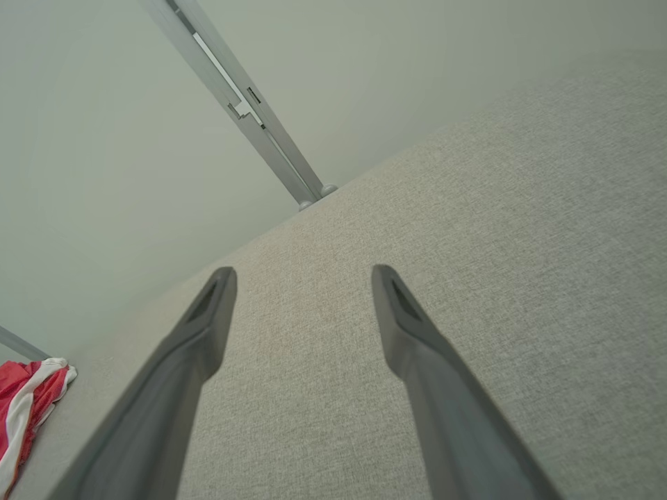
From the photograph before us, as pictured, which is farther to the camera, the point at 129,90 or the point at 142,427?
the point at 129,90

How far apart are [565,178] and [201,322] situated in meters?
0.257

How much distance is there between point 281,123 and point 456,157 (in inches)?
15.49

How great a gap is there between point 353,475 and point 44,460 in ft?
1.233

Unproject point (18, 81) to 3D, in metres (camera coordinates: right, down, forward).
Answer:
(-0.546, -0.295, 0.516)

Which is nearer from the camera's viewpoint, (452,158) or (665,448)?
(665,448)

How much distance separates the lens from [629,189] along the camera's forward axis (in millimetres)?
215

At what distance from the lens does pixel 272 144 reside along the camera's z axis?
642 millimetres

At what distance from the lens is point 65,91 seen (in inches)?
21.18

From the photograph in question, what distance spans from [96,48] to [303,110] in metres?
0.362

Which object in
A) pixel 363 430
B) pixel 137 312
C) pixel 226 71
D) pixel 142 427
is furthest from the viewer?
pixel 226 71

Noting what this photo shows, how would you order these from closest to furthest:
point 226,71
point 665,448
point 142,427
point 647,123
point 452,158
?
point 142,427 → point 665,448 → point 647,123 → point 452,158 → point 226,71

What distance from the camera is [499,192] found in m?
0.265

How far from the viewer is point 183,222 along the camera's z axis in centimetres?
69.8

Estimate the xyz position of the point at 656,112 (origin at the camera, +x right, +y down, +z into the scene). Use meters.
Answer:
(0.217, -0.092, 0.245)

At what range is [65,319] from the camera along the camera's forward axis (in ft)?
2.597

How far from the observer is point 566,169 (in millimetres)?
249

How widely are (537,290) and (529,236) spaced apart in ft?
0.138

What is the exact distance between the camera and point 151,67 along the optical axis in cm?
54.1

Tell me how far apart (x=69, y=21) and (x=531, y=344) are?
0.733 m

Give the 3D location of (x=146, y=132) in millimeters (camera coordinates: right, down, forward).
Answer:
(-345, -219, 594)

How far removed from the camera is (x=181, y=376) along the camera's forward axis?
0.230 feet

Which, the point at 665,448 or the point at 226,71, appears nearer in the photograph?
the point at 665,448
